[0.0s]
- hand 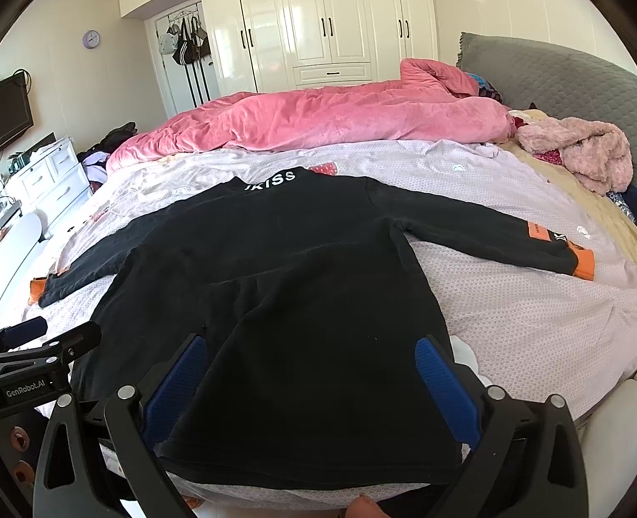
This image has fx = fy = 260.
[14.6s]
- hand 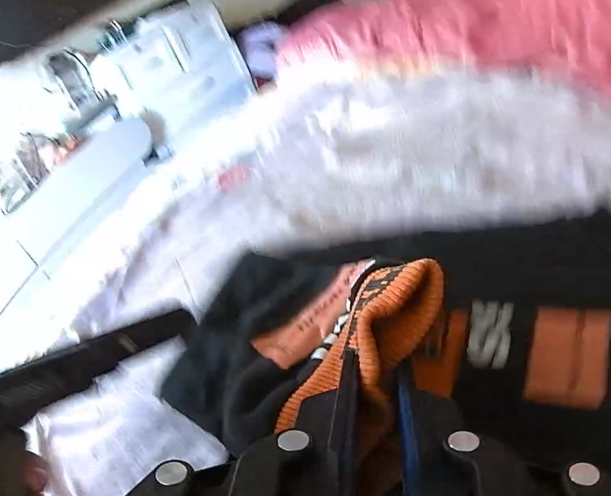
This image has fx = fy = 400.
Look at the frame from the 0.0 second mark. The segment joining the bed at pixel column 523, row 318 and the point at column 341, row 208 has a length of 0.274 meters.
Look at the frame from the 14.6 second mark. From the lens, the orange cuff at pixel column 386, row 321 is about 0.111 meters away.
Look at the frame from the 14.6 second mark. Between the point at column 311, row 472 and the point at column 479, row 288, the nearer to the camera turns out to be the point at column 311, row 472.
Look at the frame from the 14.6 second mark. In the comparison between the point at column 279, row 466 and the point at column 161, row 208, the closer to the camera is the point at column 279, row 466.
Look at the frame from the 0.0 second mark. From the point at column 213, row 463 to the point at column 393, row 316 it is 0.193 meters.
